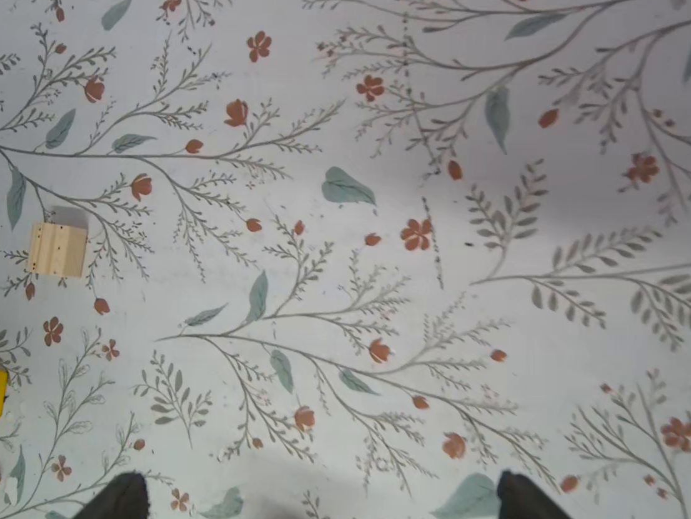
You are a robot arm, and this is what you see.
1. Would the plain wood cube at 59,242 need to be nudged right or left to be horizontally centred in the image?
A) left B) right
B
2. Is the plain wood cube at 59,242 less wide than 20 mm?
A) Yes B) No
B
